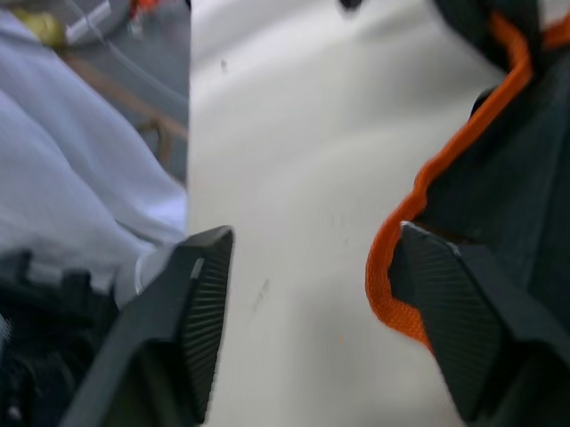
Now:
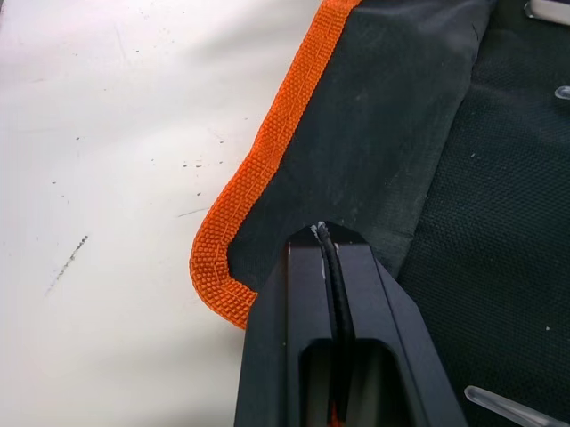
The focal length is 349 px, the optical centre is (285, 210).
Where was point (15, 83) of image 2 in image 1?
[204, 189]
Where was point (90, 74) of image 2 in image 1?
[251, 175]
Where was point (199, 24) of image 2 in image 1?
[323, 125]
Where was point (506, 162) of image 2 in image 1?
out of view
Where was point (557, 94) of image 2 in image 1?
out of view
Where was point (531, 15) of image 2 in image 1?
out of view
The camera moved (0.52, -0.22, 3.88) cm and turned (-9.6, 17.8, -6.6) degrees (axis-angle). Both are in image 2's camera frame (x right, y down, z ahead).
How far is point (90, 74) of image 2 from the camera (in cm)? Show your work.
In image 1: (251, 175)
Lens distortion: small
Corrected for the turn = (251, 175) rotated by (9.6, -17.8, 6.6) degrees = (140, 97)
Shift in x = 140 − 90 = 50 px
Pixels from centre = 140 − 285 = -145 px
Depth = (focal length × move right − pixels from centre × move ahead) ÷ shift = (349 × 0.52 − (-145) × 3.88) ÷ 50 = (181.48 − (-562.6)) ÷ 50 = 744.08 ÷ 50 = 14.9 cm
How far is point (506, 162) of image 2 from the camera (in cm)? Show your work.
In image 1: out of view, so can't triangulate
Depth ≈ 10.3 cm
